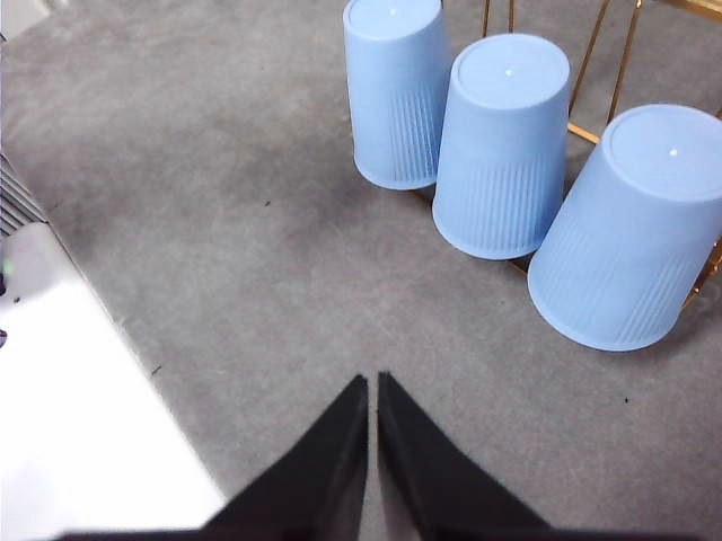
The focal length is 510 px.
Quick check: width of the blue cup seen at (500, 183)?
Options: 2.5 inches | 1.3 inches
2.5 inches

